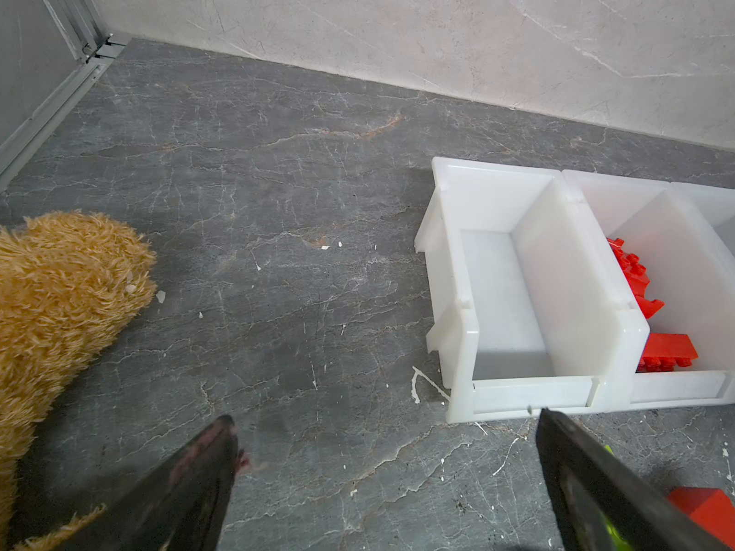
> Is the gripper currently to the right of the brown plush toy, so that it must move left?
Options: No | Yes
Yes
> Compute the distance along the gripper's forward axis from the finger tips to the brown plush toy.
Options: 6.6 centimeters | 2.3 centimeters | 3.9 centimeters
6.6 centimeters
